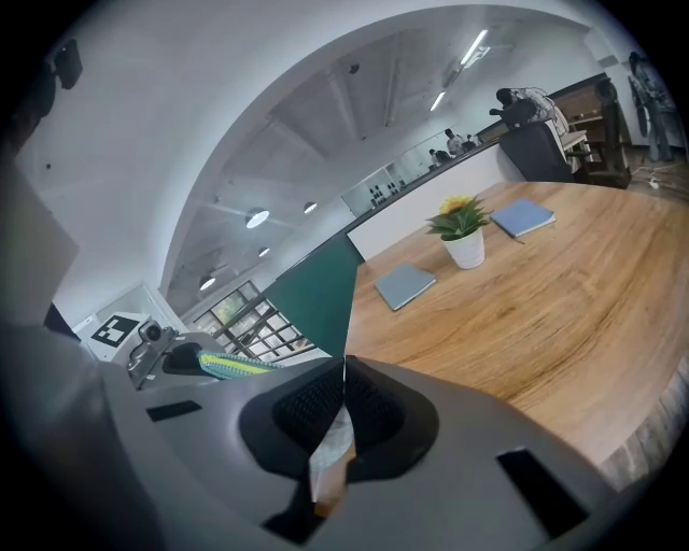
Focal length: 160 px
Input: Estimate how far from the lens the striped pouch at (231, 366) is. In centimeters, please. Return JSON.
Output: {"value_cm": 10.3}
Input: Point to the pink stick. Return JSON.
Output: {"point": null}
